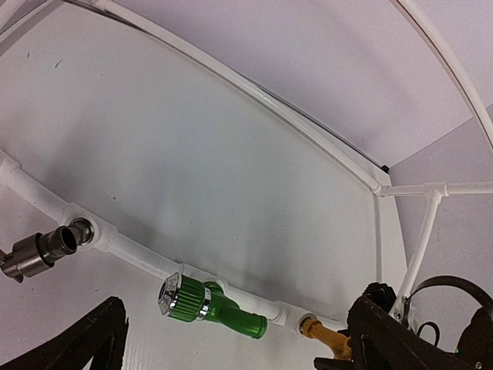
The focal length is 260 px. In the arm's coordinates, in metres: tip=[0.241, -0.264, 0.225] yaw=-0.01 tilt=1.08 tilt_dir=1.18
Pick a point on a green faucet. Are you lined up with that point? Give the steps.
Green faucet: at (187, 300)
Going straight down, the gripper lands at: (127, 307)
Error right in the picture ≈ 0.022 m
Error up in the picture ≈ 0.009 m
Picture right, in the arm's axes = (cos(yaw), sin(yaw)) = (cos(-0.01), sin(-0.01)) = (1.000, -0.010)
Picture up, in the arm's axes = (-sin(yaw), cos(yaw)) = (0.010, 1.000)
Move = error right · picture right + error up · picture up = 0.022 · (1.000, -0.010) + 0.009 · (0.010, 1.000) = (0.022, 0.009) m
New position = tip + move = (0.241, -0.264) + (0.022, 0.009) = (0.263, -0.255) m
Distance to move = √(0.022² + 0.009²) = 0.024 m
Lined up (within 0.02 m)? 0.024 ≥ 0.02, so no
